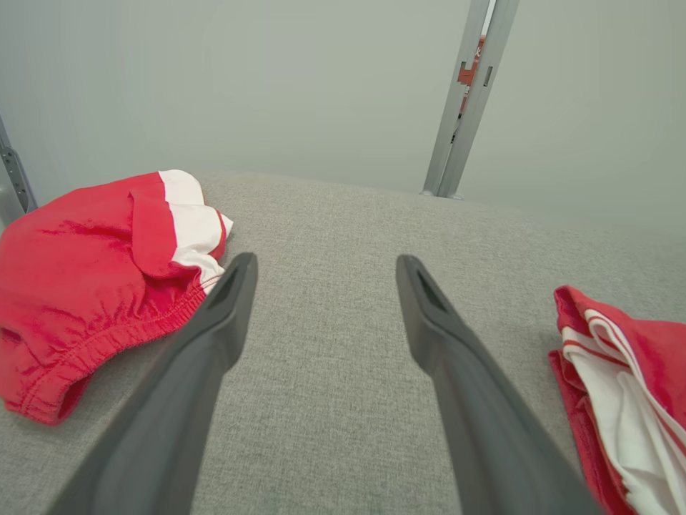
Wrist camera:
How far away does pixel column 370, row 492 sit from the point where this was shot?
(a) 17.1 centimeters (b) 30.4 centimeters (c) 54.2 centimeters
a
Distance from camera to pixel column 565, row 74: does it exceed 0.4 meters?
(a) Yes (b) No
a
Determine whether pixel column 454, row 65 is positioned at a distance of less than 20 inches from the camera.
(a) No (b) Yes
a
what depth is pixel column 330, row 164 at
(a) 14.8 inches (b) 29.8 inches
b
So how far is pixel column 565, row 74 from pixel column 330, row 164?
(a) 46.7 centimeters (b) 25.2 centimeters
a
